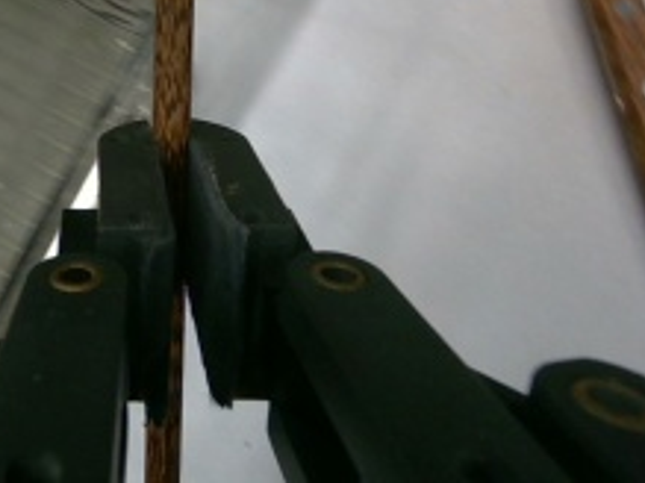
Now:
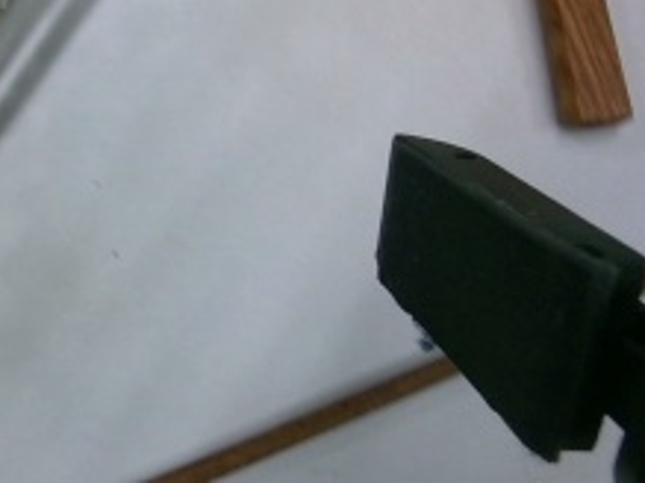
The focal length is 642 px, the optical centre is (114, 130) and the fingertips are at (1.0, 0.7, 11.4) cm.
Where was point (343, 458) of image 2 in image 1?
out of view
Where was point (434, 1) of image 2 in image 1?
[530, 177]
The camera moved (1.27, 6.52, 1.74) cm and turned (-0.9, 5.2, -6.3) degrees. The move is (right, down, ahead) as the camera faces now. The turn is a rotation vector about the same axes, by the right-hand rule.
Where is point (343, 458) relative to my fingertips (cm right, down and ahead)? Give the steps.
Same point in image 1: out of view, so can't triangulate
Estimated depth ≈ 17.9 cm
Right of the camera = (x - centre x) × depth / focal length = (343 - 114) × 17.9 / 642 = 6.4 cm
Down from the camera = (y - centre y) × depth / focal length = (458 - 130) × 17.9 / 642 = 9.1 cm
From the fingertips = (right, down, depth) - fingertips = (6.4, 9.1, 17.9) - (1.0, 0.7, 11.4) = (5.4, 8.4, 6.5) cm
Between the fingers? no
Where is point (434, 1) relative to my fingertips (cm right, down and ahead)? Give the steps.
Same point in image 1: (530, 177)
Lens distortion: small
With the camera's turn undone = (530, 177) rotated by (0.9, -5.2, 6.3) degrees = (445, 205)
Shift in y = 205 - 1 = 204 px
Pixels from centre = 205 - 130 = 75 px
Depth = (focal length × move down - pixels from centre × move ahead) / shift = (642 × 6.52 - 75 × 1.74) / 204 = (4185.84 - 130.5) / 204 = 4055.34 / 204 = 19.9 cm
Right of the camera = (x - centre x) × depth / focal length = (434 - 114) × 19.9 / 642 = 9.9 cm
Down from the camera = (y - centre y) × depth / focal length = (1 - 130) × 19.9 / 642 = -4.0 cm
From the fingertips = (right, down, depth) - fingertips = (9.9, -4.0, 19.9) - (1.0, 0.7, 11.4) = (8.9, -4.7, 8.5) cm
Between the fingers? no
